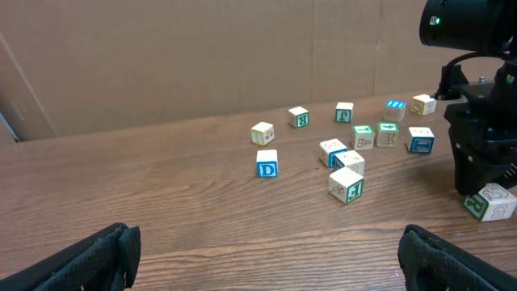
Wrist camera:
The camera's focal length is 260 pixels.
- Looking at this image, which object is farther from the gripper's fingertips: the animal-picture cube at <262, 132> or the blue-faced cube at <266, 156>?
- the animal-picture cube
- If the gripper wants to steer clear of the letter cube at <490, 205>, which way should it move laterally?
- left
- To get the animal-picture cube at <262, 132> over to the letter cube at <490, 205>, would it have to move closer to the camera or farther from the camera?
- closer
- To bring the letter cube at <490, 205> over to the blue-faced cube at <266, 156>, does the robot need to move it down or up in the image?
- up
